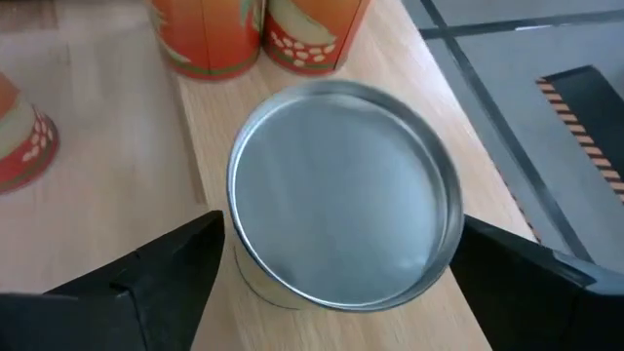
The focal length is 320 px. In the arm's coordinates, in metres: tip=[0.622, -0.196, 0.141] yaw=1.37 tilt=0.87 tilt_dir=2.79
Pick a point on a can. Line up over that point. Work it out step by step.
Can: pixel (343, 190)
Spot straight below the gripper: (341, 228)
Error right in the image ≈ -0.003 m
Error up in the image ≈ 0.006 m
Image right, in the arm's axes = (cos(yaw), sin(yaw)) = (cos(1.37), sin(1.37)) = (0.199, 0.980)
Image up, in the arm's axes = (-sin(yaw), cos(yaw)) = (-0.980, 0.199)
Move = error right × image right + error up × image up = -0.003 × (0.199, 0.980) + 0.006 × (-0.980, 0.199) = (-0.006, -0.002) m
Goal = tip + move = (0.622, -0.196) + (-0.006, -0.002) = (0.616, -0.198) m
Length of the move = √((-0.006)² + (-0.002)²) = 0.006 m
Lined up to begin with (within 0.02 m)? 0.006 < 0.02, so yes
